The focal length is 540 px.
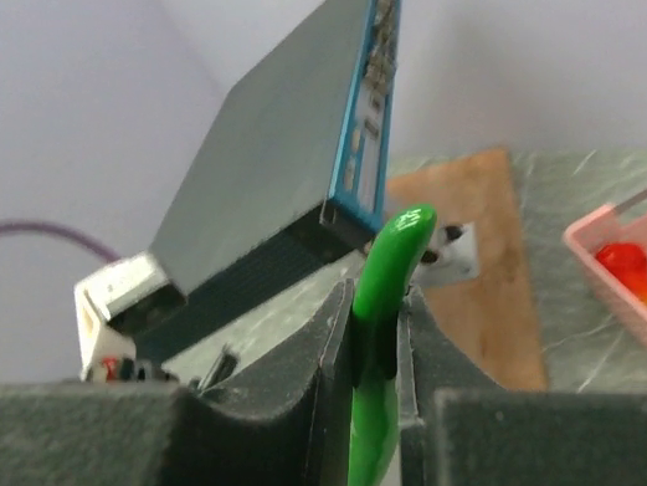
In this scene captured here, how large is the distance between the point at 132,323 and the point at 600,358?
0.430 meters

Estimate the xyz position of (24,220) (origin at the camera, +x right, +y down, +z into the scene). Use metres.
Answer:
(-0.435, -0.034, 0.856)

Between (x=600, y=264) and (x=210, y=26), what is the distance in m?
0.771

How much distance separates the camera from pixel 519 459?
0.098 feet

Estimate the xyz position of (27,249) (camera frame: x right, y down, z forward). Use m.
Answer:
(-0.433, 0.008, 0.864)

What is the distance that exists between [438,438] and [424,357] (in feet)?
0.196

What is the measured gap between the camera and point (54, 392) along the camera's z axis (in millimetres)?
37

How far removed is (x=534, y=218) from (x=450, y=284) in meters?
0.151

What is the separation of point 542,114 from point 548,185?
0.108 metres

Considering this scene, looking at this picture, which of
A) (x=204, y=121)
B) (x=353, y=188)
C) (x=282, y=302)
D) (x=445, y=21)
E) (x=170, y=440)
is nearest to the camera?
(x=170, y=440)

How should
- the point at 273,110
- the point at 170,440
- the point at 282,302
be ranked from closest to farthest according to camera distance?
1. the point at 170,440
2. the point at 273,110
3. the point at 282,302

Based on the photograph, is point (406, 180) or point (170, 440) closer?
point (170, 440)

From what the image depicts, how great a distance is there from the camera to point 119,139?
955mm

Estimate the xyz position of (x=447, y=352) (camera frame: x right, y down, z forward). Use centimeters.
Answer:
(2.2, 1.9, 9.2)

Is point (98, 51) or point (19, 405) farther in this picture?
point (98, 51)

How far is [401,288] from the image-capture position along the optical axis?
0.367ft

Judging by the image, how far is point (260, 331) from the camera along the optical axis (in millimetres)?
789

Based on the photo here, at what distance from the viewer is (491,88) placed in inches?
29.60

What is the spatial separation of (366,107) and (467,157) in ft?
1.543

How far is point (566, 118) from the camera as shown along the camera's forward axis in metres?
0.721

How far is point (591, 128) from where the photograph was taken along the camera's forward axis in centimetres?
71.0

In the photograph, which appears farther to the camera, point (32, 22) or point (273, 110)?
point (32, 22)

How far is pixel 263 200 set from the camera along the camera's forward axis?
0.394 m
